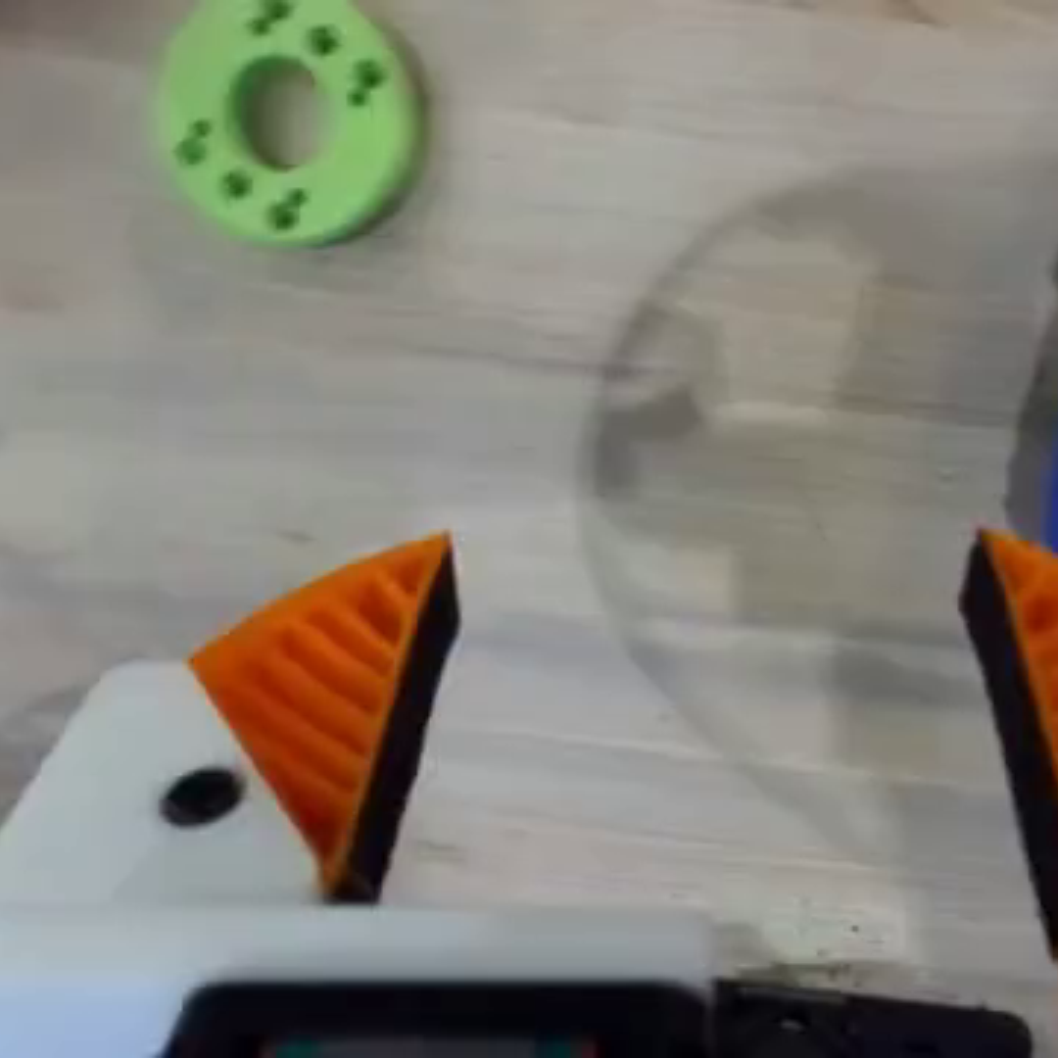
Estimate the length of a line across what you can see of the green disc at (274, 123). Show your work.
Physical size ≈ 9.0 cm
Opposite edges: (157, 123), (418, 123)
Size in the image = 418 − 157 = 261 px
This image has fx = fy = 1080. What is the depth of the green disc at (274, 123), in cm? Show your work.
Distance from the camera = focal length × physical size / size in the image = 1080 × 9.0 / 261 = 37.2 cm
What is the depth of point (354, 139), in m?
0.37
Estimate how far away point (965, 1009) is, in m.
0.44
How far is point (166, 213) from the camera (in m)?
0.40
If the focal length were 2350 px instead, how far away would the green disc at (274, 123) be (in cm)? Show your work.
Distance from the camera = focal length × physical size / size in the image = 2350 × 9.0 / 261 = 81.0 cm
